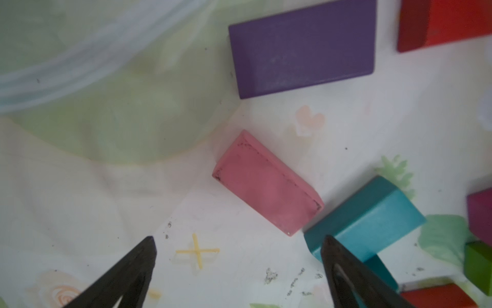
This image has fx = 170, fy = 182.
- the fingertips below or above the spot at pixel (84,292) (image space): above
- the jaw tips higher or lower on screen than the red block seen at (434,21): lower
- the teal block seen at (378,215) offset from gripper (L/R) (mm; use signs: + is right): +78
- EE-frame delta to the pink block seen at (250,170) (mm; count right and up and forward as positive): (+5, +36, +16)
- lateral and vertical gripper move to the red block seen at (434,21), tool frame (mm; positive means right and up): (+78, +99)
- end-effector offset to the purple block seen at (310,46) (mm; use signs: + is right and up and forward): (+31, +91, +25)
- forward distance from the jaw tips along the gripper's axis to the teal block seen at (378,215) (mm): 9
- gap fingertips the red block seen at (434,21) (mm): 128
